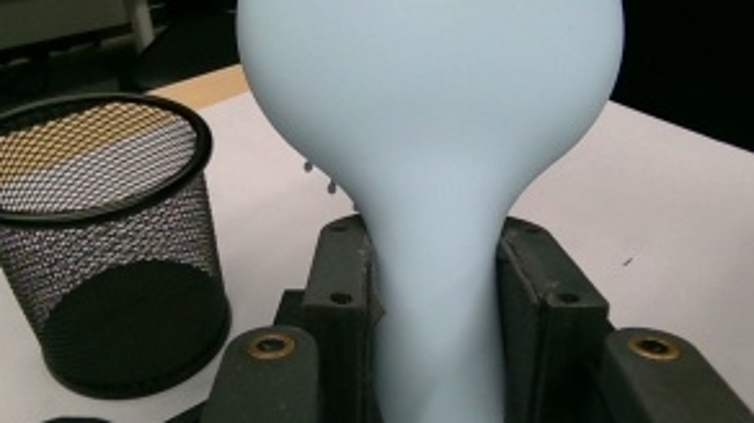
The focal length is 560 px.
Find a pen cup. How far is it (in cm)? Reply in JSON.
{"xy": [76, 179], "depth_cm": 23.8}
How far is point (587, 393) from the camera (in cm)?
8.4
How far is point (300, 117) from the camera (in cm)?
9.8
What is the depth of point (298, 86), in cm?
9.6
